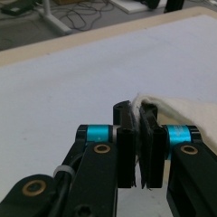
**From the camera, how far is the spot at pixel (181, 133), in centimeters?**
Approximately 8.2 cm.

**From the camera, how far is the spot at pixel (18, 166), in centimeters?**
Approximately 17.9 cm.

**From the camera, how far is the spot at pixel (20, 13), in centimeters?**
Approximately 184.3 cm.

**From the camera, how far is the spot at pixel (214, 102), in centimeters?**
Approximately 25.0 cm.

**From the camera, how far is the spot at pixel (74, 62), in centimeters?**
Approximately 29.5 cm.

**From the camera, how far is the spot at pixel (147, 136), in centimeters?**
Approximately 8.5 cm.

